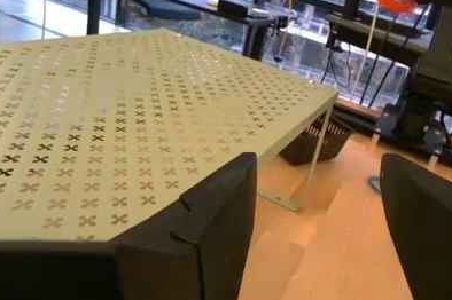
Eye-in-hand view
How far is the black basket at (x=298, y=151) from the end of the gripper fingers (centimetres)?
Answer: Roughly 42.9 centimetres.
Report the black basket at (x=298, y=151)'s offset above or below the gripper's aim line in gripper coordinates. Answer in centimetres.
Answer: Down 19.0 centimetres.
